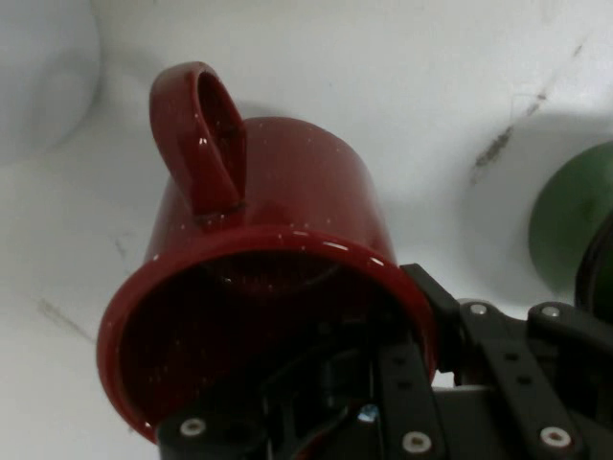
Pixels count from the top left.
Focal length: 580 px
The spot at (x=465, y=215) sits 26.4cm from the camera.
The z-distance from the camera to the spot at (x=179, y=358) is 19.6cm.
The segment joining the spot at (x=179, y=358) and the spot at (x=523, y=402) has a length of 12.4cm.
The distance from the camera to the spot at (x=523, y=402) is 10.2cm.
